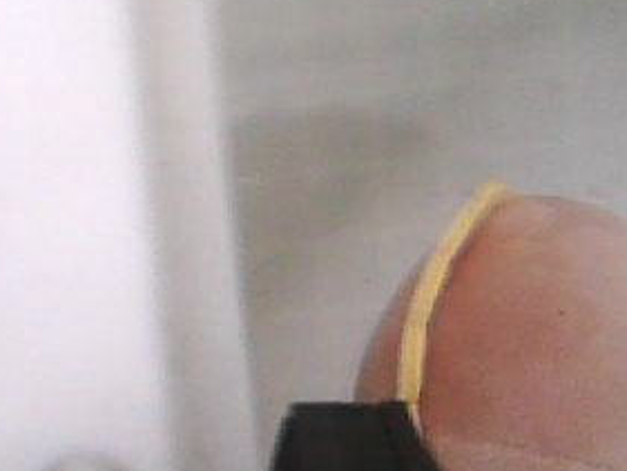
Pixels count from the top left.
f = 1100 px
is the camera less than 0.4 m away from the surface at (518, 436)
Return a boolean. true
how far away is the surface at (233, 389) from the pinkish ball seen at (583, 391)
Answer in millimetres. 150 mm
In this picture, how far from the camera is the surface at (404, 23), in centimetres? 29.4 cm
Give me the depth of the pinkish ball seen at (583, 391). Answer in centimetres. 21.4 cm
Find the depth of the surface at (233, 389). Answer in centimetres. 7.5 cm
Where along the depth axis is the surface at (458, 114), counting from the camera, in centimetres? 29.7 cm
